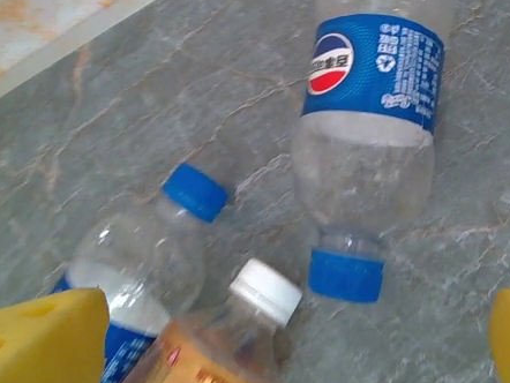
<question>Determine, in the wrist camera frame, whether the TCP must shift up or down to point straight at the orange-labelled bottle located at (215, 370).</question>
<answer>Down.</answer>
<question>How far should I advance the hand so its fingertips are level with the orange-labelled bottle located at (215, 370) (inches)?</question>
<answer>Approx. 1.8 in.</answer>
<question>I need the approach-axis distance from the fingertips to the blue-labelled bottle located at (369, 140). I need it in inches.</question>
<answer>That'd be 3.5 in.</answer>
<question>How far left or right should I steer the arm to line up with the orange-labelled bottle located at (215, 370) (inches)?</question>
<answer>1.3 in to the left, approximately.</answer>
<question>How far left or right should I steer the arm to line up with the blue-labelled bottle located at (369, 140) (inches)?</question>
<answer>Approximately 1.1 in to the right.</answer>
